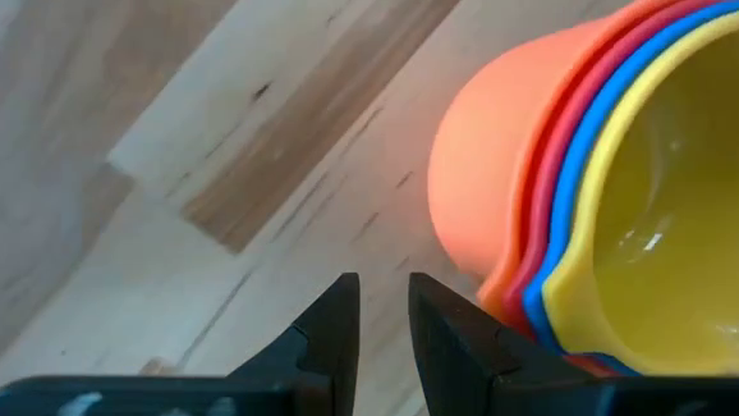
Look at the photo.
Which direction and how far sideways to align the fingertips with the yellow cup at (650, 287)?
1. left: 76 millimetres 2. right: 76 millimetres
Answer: 2.
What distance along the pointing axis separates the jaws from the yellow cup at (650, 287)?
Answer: 8 millimetres
